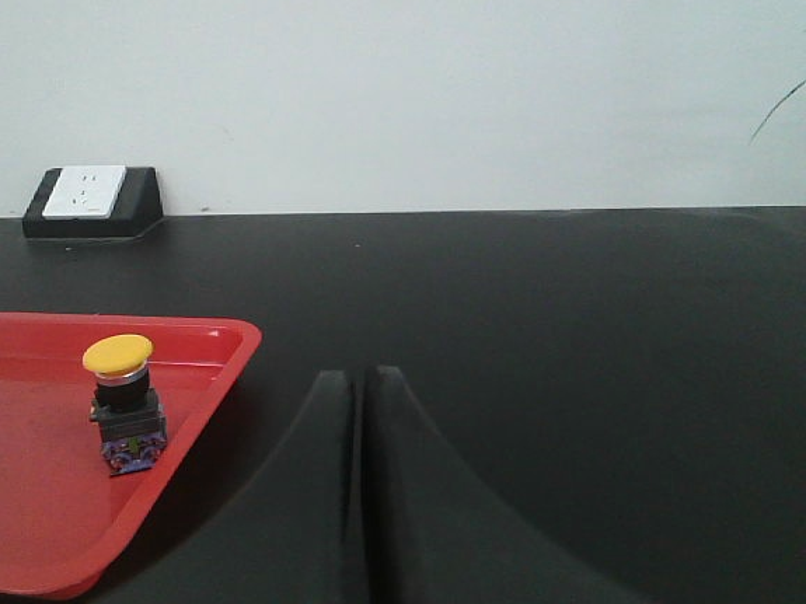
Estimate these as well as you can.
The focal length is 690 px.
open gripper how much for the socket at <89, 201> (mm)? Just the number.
89
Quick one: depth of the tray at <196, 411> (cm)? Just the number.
42.2
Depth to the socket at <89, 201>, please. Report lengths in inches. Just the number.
34.4
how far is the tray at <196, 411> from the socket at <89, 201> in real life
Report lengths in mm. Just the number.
532
